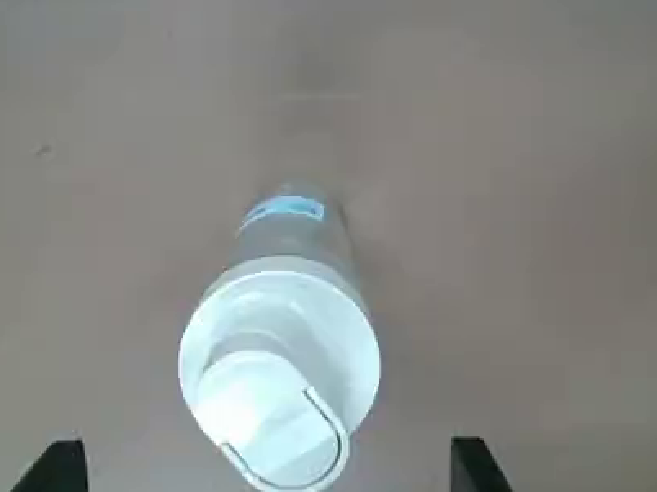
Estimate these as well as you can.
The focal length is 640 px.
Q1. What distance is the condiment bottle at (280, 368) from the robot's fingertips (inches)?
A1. Roughly 0.8 in

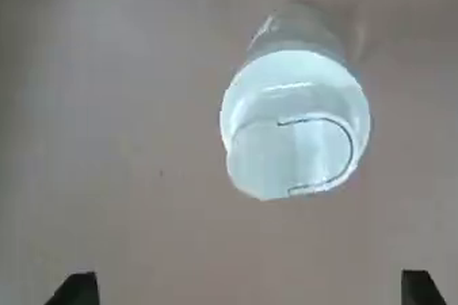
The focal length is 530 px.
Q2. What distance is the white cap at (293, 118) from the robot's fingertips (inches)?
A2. Roughly 2.0 in

